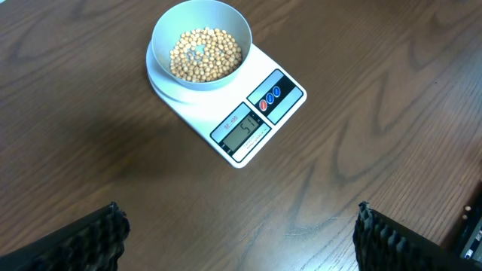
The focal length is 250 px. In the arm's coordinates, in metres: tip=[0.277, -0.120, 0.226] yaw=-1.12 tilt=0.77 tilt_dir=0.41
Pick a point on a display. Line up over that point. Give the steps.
Display: at (248, 125)
Spot straight below the gripper: (234, 217)
Error right in the picture ≈ 0.017 m
Error up in the picture ≈ 0.121 m
Picture right, in the arm's axes = (cos(yaw), sin(yaw)) = (cos(-1.12), sin(-1.12)) = (0.436, -0.900)
Picture up, in the arm's axes = (-sin(yaw), cos(yaw)) = (0.900, 0.436)
Move = error right × picture right + error up × picture up = 0.017 × (0.436, -0.900) + 0.121 × (0.900, 0.436) = (0.116, 0.037) m
Target = tip + move = (0.277, -0.120) + (0.116, 0.037) = (0.393, -0.083) m
Length of the move = √(0.116² + 0.037²) = 0.122 m
Already lined up (within 0.02 m)? 0.122 ≥ 0.02, so no
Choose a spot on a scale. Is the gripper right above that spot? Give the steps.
Scale: at (236, 114)
Spot straight below the gripper: (234, 217)
Error right in the picture ≈ 0.001 m
Error up in the picture ≈ 0.134 m
Picture right, in the arm's axes = (cos(yaw), sin(yaw)) = (cos(-1.12), sin(-1.12)) = (0.436, -0.900)
Picture up, in the arm's axes = (-sin(yaw), cos(yaw)) = (0.900, 0.436)
Move = error right × picture right + error up × picture up = 0.001 × (0.436, -0.900) + 0.134 × (0.900, 0.436) = (0.121, 0.058) m
Target = tip + move = (0.277, -0.120) + (0.121, 0.058) = (0.398, -0.062) m
Length of the move = √(0.121² + 0.058²) = 0.134 m
Lined up (within 0.02 m)? 0.134 ≥ 0.02, so no
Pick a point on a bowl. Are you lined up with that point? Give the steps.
Bowl: at (194, 14)
Spot straight below the gripper: (234, 217)
Error right in the picture ≈ -0.058 m
Error up in the picture ≈ 0.256 m
Picture right, in the arm's axes = (cos(yaw), sin(yaw)) = (cos(-1.12), sin(-1.12)) = (0.436, -0.900)
Picture up, in the arm's axes = (-sin(yaw), cos(yaw)) = (0.900, 0.436)
Move = error right × picture right + error up × picture up = -0.058 × (0.436, -0.900) + 0.256 × (0.900, 0.436) = (0.205, 0.164) m
Target = tip + move = (0.277, -0.120) + (0.205, 0.164) = (0.482, 0.044) m
Length of the move = √(0.205² + 0.164²) = 0.263 m
Lined up (within 0.02 m)? 0.263 ≥ 0.02, so no
